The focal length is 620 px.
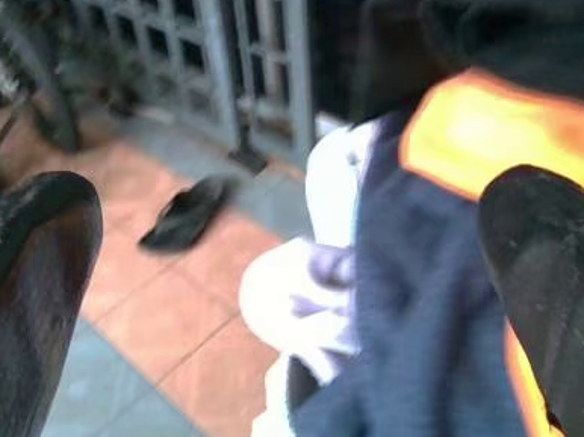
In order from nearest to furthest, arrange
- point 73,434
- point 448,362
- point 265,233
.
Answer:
1. point 448,362
2. point 73,434
3. point 265,233

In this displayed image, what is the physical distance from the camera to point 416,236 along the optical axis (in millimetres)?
208

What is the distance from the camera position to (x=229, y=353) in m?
1.056

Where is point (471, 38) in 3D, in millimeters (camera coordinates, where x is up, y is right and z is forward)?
(54, 54, 187)

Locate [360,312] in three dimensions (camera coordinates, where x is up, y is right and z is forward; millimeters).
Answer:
(-31, 22, 211)

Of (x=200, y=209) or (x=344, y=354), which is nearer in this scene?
(x=344, y=354)

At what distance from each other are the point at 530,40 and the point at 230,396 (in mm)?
911

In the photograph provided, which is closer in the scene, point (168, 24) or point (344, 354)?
point (344, 354)

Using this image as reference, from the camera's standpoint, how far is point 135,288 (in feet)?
3.822

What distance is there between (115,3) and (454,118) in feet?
4.524

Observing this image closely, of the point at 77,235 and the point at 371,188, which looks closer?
the point at 77,235

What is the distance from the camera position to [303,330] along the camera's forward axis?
254 mm

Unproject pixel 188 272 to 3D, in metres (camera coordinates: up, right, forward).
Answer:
(-0.101, -0.196, 1.178)

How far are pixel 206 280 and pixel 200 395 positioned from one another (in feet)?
0.729

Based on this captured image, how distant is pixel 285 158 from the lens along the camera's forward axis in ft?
4.328

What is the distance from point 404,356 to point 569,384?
0.109m

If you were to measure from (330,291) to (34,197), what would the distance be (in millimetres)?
174

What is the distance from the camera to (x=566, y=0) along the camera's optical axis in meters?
0.164

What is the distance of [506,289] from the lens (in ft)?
0.318

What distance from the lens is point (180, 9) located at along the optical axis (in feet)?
4.193

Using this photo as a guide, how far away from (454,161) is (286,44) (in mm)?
1014

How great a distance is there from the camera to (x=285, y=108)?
4.149ft

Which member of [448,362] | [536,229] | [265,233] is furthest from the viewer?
[265,233]
